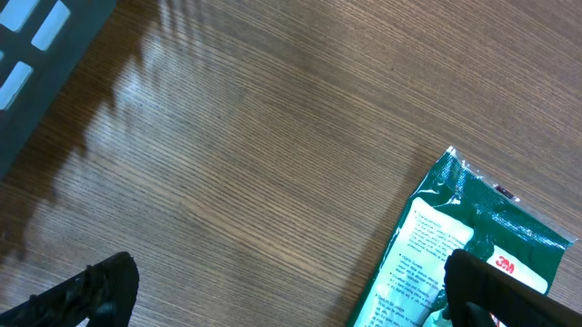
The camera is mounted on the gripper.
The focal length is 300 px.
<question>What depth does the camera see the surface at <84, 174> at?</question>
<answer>19.5 centimeters or so.</answer>
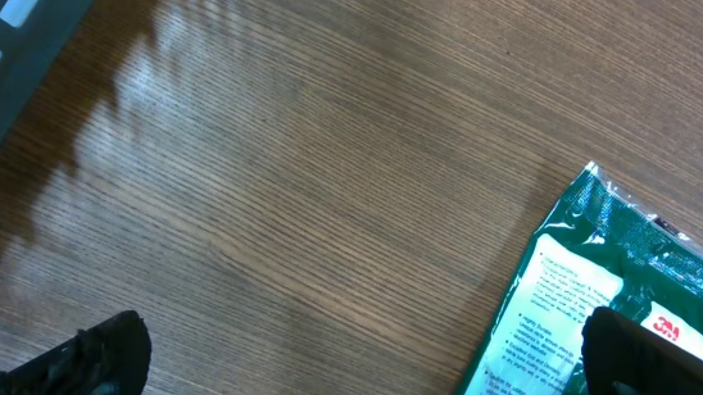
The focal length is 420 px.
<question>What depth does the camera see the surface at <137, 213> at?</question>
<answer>20.4 centimeters or so.</answer>
